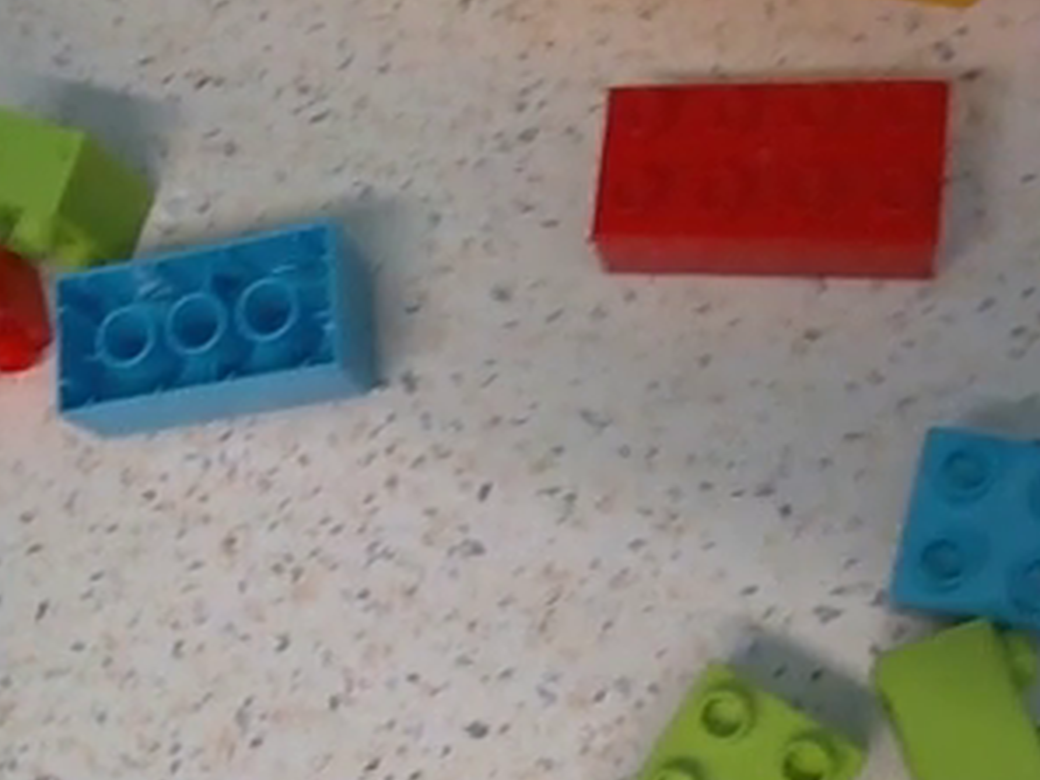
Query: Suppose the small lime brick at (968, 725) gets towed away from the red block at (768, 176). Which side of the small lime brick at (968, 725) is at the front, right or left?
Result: right
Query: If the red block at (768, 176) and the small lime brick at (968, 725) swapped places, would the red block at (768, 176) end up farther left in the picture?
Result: no
